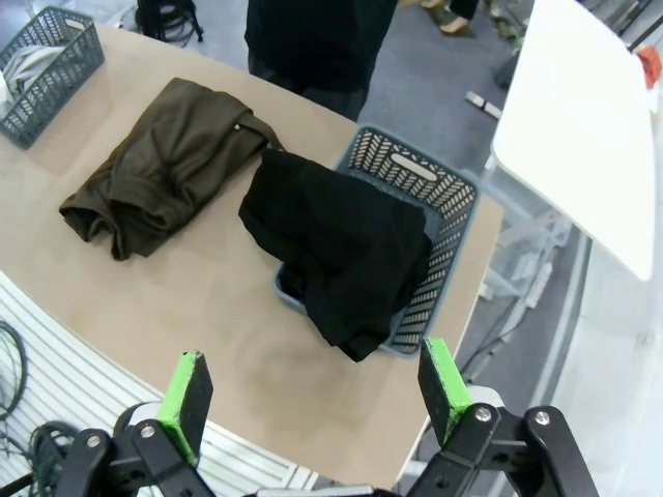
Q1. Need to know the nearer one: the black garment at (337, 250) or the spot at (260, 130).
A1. the black garment

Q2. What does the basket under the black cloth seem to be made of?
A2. Plastic

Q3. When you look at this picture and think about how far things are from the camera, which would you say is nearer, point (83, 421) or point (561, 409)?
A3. point (83, 421)

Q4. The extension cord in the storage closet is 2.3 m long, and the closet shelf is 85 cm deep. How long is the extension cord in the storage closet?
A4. 2.3 m

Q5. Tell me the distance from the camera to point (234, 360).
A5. 22.1 in

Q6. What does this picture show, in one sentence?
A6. A robot-style gripper faces a table with dark clothes and plastic baskets on it, while someone stands at the far side.

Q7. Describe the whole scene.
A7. A two-fingered gripper with green pads is held over a tan tabletop. On the table are a folded brown garment, a black garment draped over a grey-blue basket, and another basket at the corner with light cloth in it. A person in dark clothing stands on the far side, with cables and a white table nearby.

